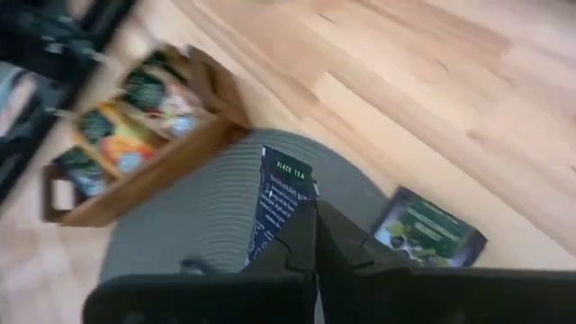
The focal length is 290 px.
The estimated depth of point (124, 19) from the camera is 431 mm.
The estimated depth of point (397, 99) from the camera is 235 mm.
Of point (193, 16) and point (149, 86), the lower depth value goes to point (149, 86).
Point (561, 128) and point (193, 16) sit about 382 mm from each other.
